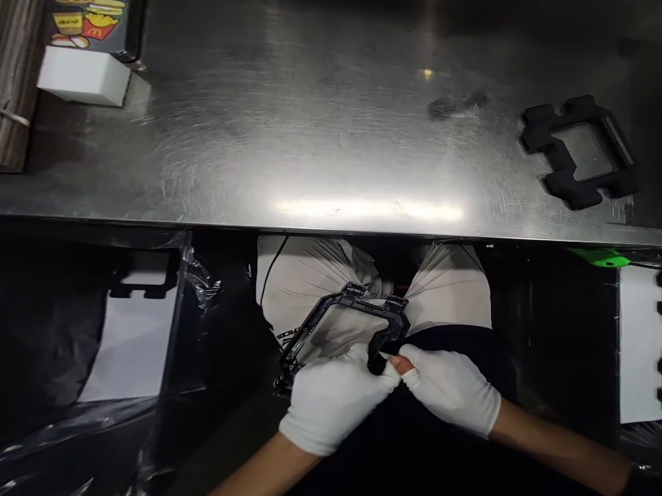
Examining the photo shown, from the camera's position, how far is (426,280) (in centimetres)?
45.6

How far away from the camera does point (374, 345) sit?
31.8cm

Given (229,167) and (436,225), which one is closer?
(436,225)

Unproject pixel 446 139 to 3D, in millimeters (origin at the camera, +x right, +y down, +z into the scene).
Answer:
(138, -183, 254)

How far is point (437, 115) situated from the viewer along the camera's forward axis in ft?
0.851

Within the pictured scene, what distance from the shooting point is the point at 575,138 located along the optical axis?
0.218 meters

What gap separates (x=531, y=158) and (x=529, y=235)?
141 mm

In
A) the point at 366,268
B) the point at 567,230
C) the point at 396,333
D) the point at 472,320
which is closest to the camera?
the point at 567,230

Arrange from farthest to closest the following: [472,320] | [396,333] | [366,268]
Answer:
[366,268] > [472,320] > [396,333]

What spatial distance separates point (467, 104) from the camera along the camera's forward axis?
25.1 cm

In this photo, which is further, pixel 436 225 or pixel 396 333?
pixel 396 333

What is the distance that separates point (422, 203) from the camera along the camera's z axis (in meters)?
0.256

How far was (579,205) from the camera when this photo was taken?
19.8cm

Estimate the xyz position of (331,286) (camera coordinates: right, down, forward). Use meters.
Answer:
(0.003, 0.091, 0.428)

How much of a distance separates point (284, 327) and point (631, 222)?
57.8 centimetres

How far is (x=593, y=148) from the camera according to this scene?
208 millimetres

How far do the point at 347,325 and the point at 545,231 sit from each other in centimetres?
36.0

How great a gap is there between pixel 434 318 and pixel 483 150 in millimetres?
371

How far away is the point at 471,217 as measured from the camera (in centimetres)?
24.0

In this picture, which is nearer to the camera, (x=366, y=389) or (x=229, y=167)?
(x=366, y=389)

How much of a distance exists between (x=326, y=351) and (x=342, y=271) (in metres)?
0.176

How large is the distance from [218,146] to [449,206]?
0.279 metres

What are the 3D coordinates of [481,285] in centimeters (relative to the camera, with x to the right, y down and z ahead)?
(30.5, 10.8, 40.5)
